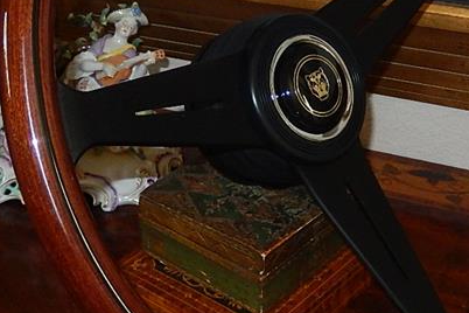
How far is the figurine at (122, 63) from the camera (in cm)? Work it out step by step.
Edge pixels: (108, 12), (136, 204)
Physical size ≈ 14.4 cm
Size in pixels = √((136 − 108)² + (204 − 12)²) = 194 px
Focal length ≈ 880 px
Depth = focal length × physical size ÷ size in pixels = 880 × 14.4 ÷ 194 = 65.3 cm
